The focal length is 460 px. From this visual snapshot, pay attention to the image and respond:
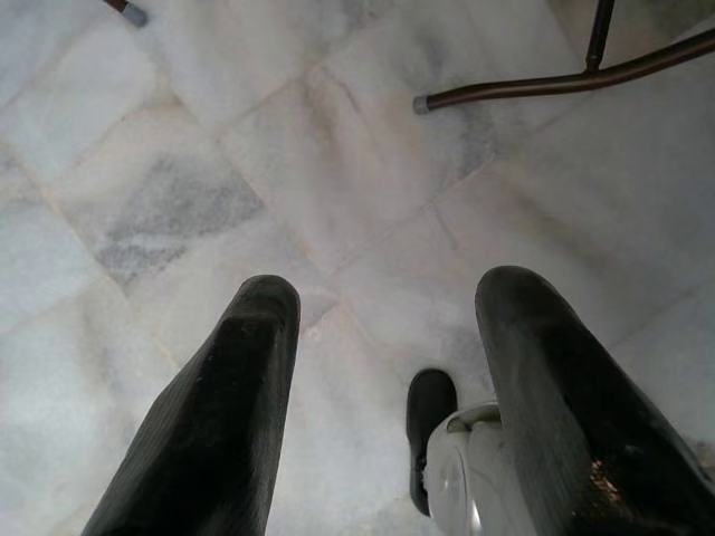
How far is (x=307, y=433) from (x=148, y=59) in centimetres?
60.5

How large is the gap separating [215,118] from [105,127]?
16.6cm

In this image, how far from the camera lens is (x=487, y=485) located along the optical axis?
24.6cm

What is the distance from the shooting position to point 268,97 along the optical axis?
2.230ft

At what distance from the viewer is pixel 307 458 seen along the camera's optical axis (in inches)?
24.92

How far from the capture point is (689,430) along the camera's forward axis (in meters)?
0.62

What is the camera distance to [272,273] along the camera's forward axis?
25.81 inches

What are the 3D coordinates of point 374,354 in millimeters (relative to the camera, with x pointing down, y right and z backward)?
(122, 22, -643)

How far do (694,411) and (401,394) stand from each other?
15.94 inches

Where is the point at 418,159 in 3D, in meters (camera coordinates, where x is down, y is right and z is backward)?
(-0.159, 0.087, -0.666)

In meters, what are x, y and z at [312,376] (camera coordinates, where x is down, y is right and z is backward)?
(0.154, -0.066, -0.643)

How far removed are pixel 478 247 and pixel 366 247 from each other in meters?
0.16

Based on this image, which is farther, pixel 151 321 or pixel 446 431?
pixel 151 321

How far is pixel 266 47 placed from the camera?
687 millimetres

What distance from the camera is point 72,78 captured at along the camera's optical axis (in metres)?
0.69

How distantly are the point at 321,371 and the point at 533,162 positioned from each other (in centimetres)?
43.0

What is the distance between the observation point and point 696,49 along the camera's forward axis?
1.445 ft

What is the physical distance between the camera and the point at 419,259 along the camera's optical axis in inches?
25.72

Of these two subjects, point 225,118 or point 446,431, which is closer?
point 446,431

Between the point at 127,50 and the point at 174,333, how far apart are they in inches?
17.16
